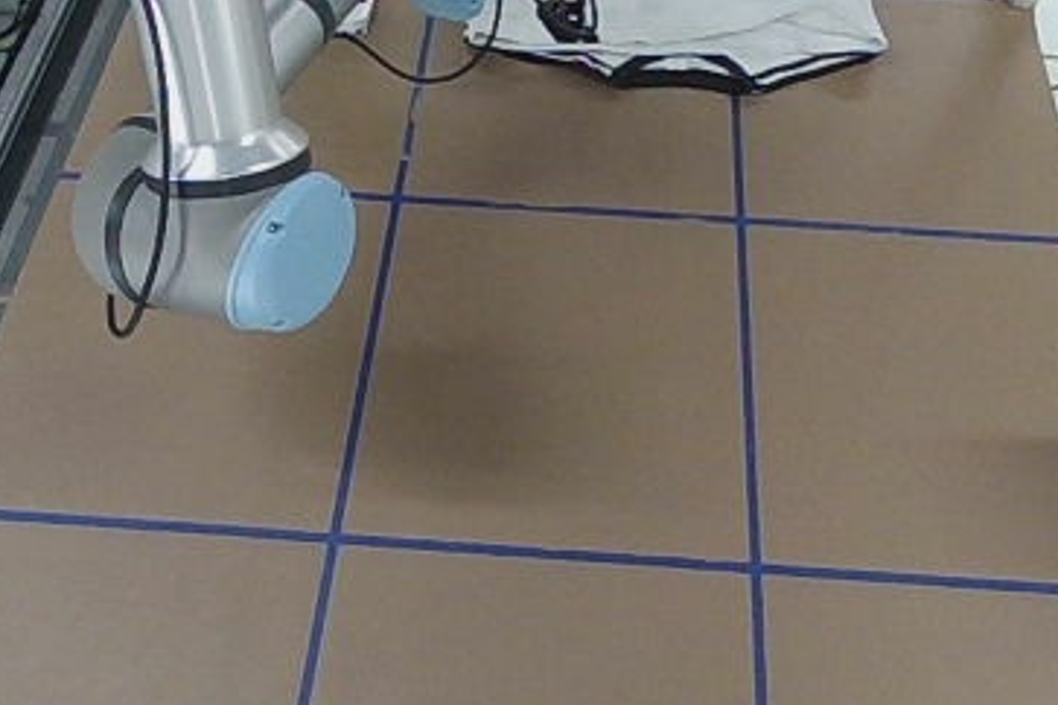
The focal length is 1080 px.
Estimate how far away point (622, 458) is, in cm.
106.7
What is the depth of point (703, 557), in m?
1.013
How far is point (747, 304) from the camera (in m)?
1.178
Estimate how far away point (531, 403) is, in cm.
110.5
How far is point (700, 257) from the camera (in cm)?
121.2
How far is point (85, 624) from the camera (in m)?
0.976
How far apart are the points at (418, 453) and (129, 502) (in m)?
0.281
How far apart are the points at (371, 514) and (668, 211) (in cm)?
47.9
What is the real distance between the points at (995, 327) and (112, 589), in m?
0.929
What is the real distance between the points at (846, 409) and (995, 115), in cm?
47.3
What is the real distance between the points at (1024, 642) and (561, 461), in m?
0.450
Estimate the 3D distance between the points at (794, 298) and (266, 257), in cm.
65.6
